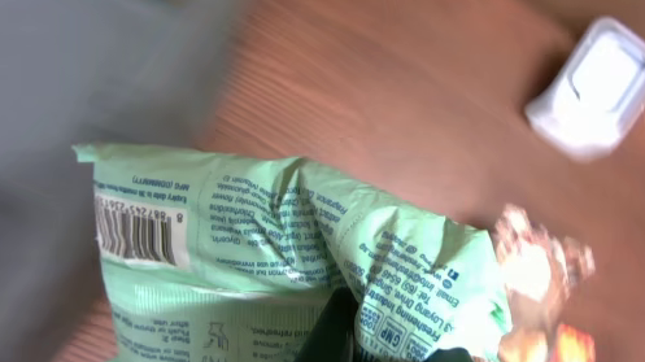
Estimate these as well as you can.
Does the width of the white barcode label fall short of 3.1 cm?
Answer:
yes
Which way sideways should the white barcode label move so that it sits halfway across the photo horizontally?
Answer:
right
